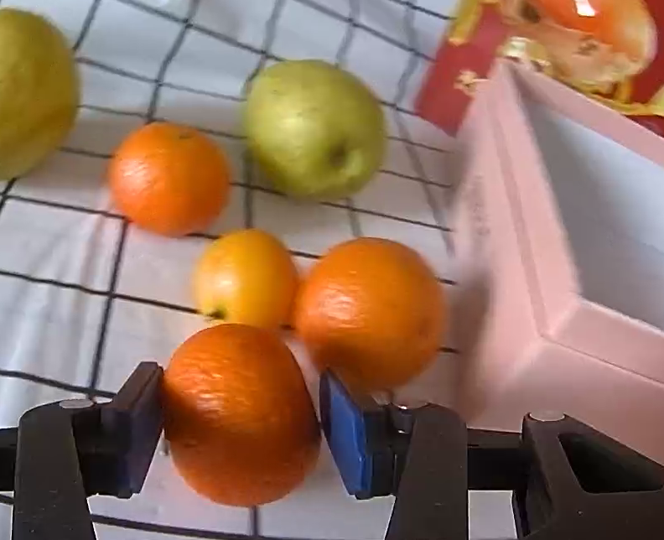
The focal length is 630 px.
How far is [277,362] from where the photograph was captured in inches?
5.01

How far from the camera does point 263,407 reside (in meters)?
0.121

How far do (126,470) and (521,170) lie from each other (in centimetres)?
17.6

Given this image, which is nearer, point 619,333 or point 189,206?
point 619,333

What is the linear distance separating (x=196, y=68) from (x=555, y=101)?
0.192 metres

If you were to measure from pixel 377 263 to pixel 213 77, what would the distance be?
0.182 m

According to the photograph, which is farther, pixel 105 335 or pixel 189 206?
pixel 189 206

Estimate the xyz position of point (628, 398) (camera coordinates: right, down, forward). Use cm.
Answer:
(9.2, 4.0, 17.7)

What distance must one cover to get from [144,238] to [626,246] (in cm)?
27.5

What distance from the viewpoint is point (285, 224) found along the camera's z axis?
25.1cm

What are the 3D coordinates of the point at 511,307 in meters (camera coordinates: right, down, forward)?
(0.055, 0.012, 0.188)

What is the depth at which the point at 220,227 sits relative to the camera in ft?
0.773

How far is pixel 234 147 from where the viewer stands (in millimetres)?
281

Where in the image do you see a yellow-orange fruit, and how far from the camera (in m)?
(246, 280), 0.181 m

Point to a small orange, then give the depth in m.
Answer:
(242, 414), 0.120 m

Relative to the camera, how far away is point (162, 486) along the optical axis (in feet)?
0.499

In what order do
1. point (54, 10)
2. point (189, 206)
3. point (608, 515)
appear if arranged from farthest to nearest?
point (54, 10)
point (189, 206)
point (608, 515)

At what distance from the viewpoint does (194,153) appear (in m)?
0.206

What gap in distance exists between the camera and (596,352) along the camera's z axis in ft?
0.547
